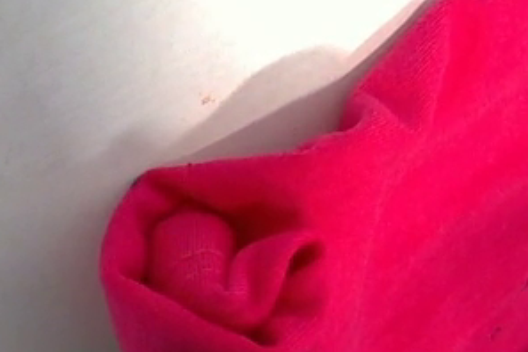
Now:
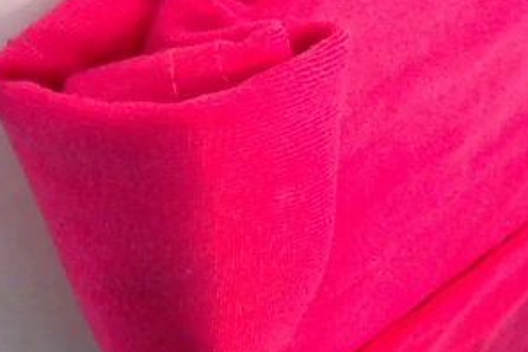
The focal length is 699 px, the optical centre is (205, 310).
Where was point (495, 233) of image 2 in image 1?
out of view
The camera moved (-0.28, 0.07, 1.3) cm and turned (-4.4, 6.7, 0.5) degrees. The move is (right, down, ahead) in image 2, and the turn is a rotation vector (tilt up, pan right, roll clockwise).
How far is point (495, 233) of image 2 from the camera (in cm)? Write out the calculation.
Same point in image 1: out of view, so can't triangulate
Depth ≈ 20.8 cm
